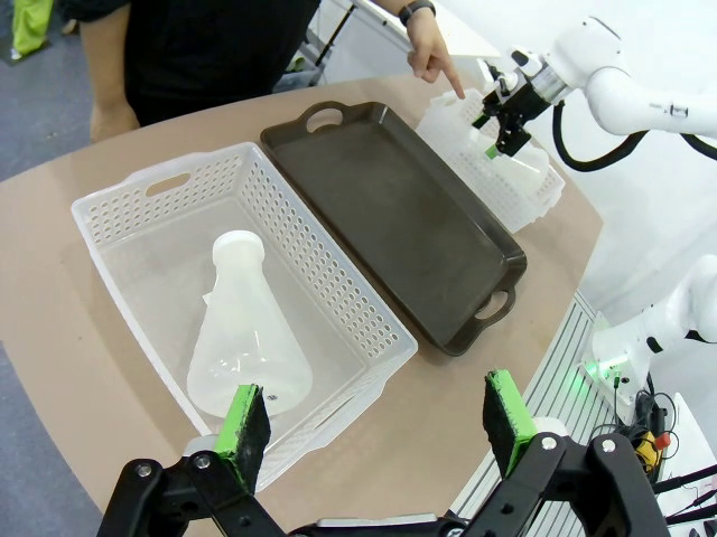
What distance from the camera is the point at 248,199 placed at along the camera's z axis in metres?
0.458

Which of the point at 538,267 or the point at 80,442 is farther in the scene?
the point at 538,267

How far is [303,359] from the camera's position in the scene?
1.094 feet

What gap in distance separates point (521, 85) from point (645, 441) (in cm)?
83.9

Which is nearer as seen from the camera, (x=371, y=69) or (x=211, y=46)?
(x=211, y=46)

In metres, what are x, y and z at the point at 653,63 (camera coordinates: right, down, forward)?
(1.055, -0.752, 1.020)

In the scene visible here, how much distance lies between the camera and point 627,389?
0.821 metres

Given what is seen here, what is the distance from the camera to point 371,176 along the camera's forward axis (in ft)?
1.957

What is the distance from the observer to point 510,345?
0.558 meters

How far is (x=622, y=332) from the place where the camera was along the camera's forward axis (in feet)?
2.662

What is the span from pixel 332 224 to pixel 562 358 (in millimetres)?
638

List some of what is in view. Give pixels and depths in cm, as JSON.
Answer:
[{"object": "worktop", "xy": [45, 280], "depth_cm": 31.8}, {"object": "dark tray", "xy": [403, 214], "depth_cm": 58.5}]

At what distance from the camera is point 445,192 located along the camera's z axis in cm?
66.1

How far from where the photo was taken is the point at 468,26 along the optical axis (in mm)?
1466

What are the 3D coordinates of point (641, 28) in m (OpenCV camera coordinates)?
(1.013, -0.877, 0.990)

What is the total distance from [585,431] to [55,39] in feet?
9.380

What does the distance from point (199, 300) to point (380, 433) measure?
0.231 metres

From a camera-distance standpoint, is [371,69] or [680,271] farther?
[371,69]
